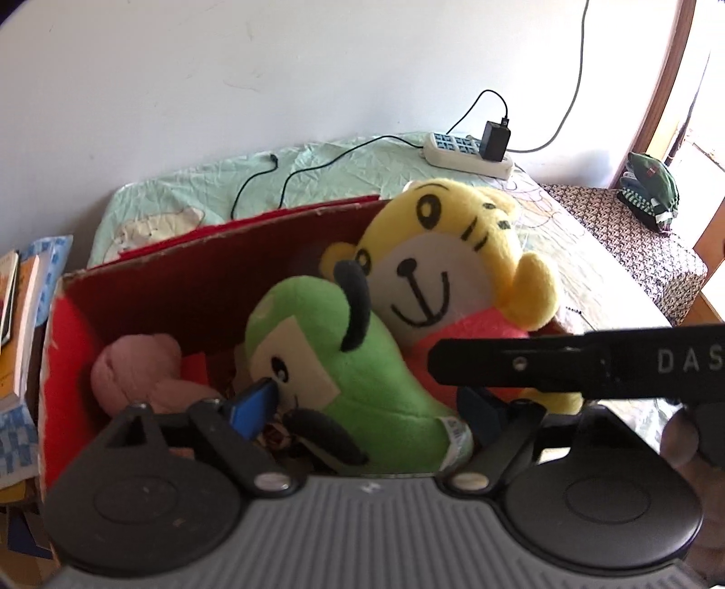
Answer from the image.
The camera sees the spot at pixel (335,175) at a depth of 0.51 meters.
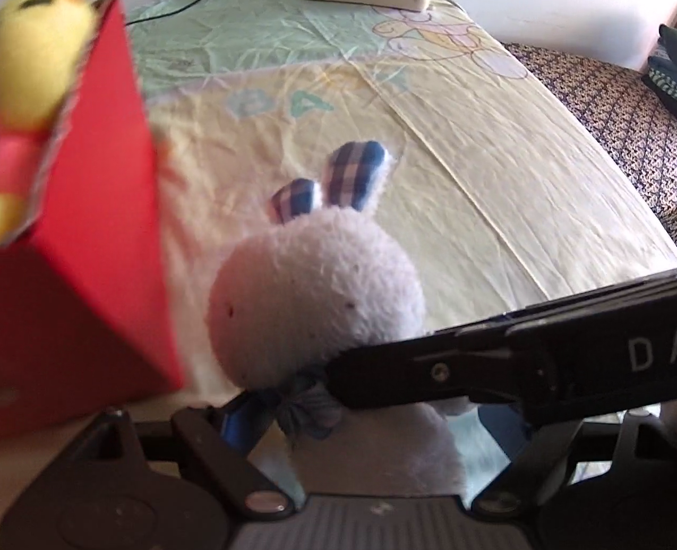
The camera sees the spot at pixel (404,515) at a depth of 0.05 meters.
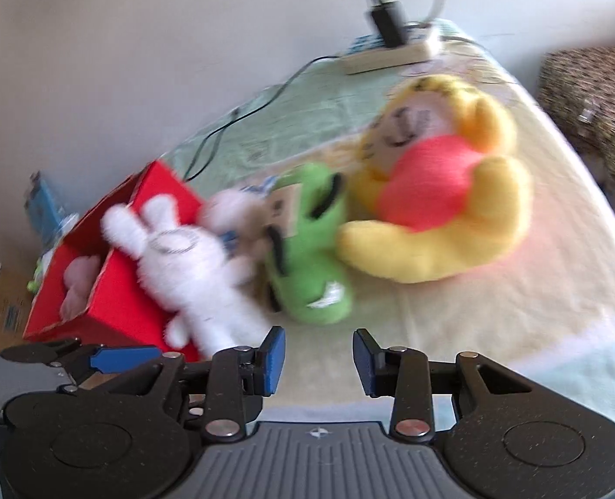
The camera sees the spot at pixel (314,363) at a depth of 0.23 meters.
